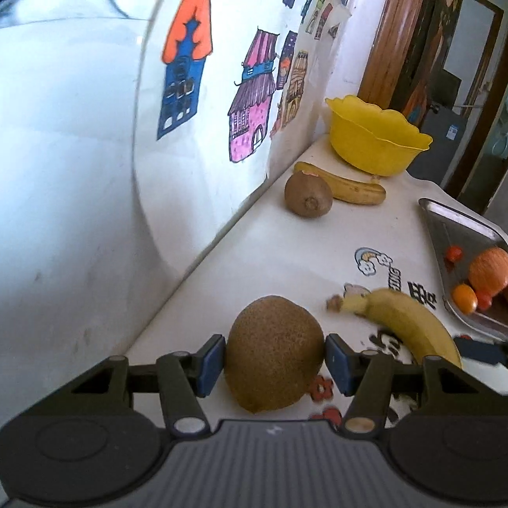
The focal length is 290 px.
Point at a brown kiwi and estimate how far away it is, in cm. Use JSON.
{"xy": [275, 344], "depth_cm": 12.3}
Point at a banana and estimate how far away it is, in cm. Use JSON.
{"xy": [410, 321], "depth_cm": 20.6}
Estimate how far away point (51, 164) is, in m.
0.07
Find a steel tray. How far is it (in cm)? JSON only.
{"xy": [449, 226], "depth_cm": 42.3}
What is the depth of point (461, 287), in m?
0.26
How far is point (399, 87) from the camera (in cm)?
66.7
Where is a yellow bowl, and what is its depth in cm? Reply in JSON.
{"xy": [375, 139], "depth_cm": 41.6}
